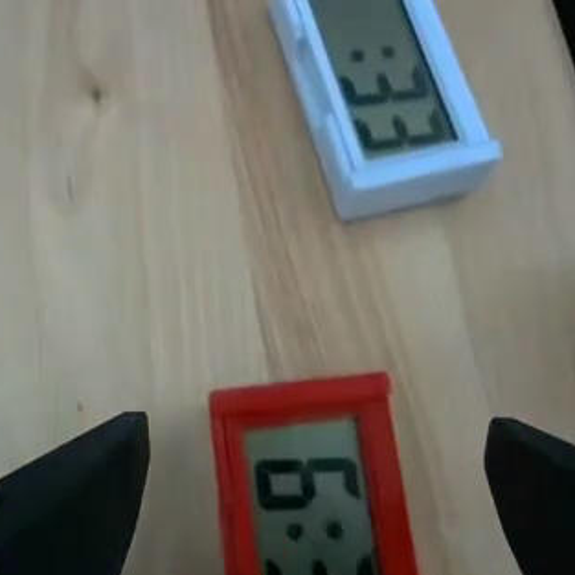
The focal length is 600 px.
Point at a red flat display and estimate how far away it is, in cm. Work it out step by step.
Pixel: (313, 524)
Edge pixels: (223, 536), (406, 515)
Size in pixels = √((406 − 223)² + (536 − 515)²) = 184 px
Real size ≈ 3.4 cm
Distance = focal length × real size ÷ size in pixels = 600 × 3.4 ÷ 184 = 11.1 cm
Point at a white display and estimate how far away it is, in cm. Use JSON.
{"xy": [390, 92], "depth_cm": 13.3}
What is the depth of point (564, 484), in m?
0.082
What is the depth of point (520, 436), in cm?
9.5
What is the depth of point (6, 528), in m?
0.064
